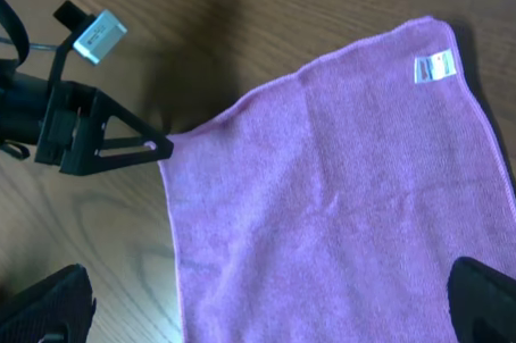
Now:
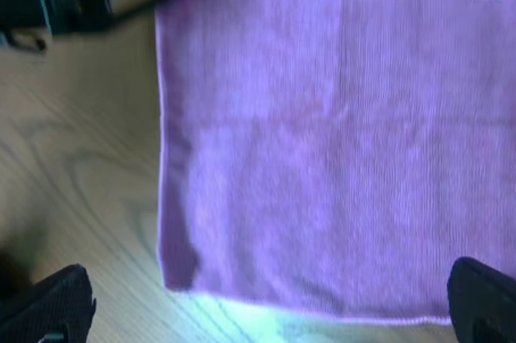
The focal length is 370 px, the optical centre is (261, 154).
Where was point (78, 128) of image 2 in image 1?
hidden
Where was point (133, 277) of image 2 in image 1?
[132, 318]
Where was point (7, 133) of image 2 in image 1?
[16, 170]
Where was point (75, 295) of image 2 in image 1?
on the gripper
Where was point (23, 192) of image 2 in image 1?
[27, 229]
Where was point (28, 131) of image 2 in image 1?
[38, 170]
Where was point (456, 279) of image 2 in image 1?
on the gripper
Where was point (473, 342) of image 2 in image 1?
on the gripper
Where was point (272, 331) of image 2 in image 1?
out of view
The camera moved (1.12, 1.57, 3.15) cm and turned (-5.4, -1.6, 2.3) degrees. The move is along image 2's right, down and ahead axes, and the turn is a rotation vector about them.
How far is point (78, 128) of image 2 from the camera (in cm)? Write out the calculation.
In image 1: hidden, so can't triangulate
Depth: about 41.9 cm
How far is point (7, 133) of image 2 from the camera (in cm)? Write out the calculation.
In image 1: (16, 170)
Lens distortion: small
Corrected for the turn = (16, 170) rotated by (5.4, 1.6, -2.3) degrees = (31, 145)
Shift in x = 31 - 7 = 24 px
Pixels from centre = 31 - 261 = -230 px
Depth = (focal length * move right - pixels from centre * move ahead) / shift = (370 * 1.12 - (-230) * 3.15) / 24 = (414.4 - (-724.5)) / 24 = 1138.9 / 24 = 47.5 cm
